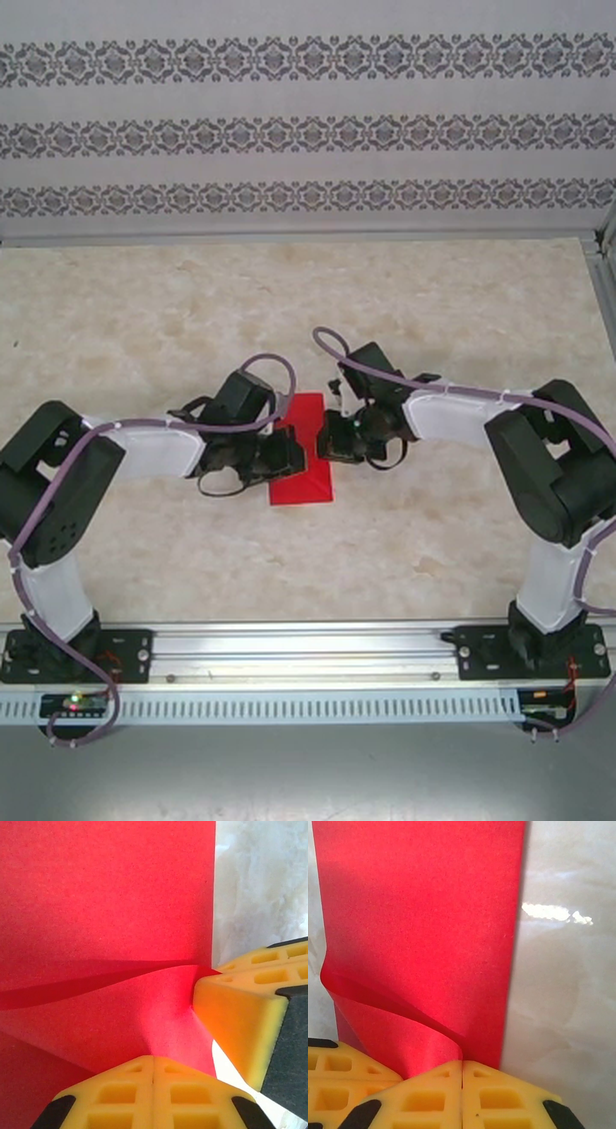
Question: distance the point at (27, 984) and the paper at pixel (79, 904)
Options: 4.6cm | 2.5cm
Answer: 2.5cm

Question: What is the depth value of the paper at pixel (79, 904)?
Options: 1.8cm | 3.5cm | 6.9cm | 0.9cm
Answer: 6.9cm

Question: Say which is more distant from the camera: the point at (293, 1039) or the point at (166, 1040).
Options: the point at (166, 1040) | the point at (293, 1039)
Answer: the point at (166, 1040)

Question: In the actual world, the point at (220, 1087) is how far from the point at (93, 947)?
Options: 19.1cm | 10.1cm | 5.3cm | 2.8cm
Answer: 5.3cm

